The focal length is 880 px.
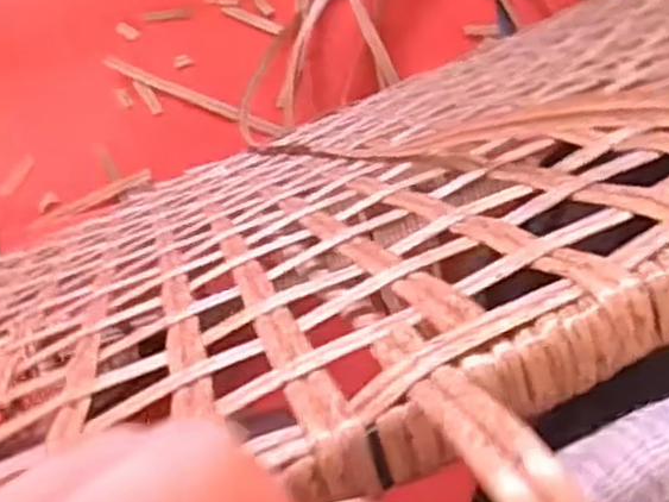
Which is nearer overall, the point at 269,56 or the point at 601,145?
the point at 601,145

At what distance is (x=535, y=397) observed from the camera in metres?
0.202

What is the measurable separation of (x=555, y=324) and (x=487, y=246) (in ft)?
0.215

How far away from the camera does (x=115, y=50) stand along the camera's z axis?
0.940 metres

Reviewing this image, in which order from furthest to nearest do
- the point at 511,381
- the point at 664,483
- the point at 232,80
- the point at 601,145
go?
the point at 232,80 > the point at 601,145 > the point at 511,381 > the point at 664,483

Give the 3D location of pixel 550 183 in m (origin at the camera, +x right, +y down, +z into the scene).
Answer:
(0.075, -0.023, 0.300)

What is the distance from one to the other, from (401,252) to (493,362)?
10.1 cm

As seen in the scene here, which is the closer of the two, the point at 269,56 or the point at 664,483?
the point at 664,483

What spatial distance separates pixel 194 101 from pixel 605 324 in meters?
0.759

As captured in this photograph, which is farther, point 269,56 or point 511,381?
point 269,56

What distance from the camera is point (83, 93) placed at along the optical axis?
92.7 cm

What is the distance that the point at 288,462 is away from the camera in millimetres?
194

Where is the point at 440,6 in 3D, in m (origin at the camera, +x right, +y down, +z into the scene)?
(0.115, -0.265, 0.931)

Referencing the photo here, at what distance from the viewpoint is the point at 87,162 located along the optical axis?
91.1 centimetres

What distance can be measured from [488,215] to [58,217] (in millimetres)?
689

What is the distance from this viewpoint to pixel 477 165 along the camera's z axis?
1.201 feet

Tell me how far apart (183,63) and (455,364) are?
30.77 inches

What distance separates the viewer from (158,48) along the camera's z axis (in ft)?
3.080

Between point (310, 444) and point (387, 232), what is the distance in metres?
0.145

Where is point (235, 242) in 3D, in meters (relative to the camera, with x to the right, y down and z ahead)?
(-0.047, -0.005, 0.428)

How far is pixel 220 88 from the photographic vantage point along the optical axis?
2.983 feet

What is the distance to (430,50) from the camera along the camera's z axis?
0.921m

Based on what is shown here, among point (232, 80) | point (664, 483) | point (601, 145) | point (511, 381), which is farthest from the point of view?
point (232, 80)
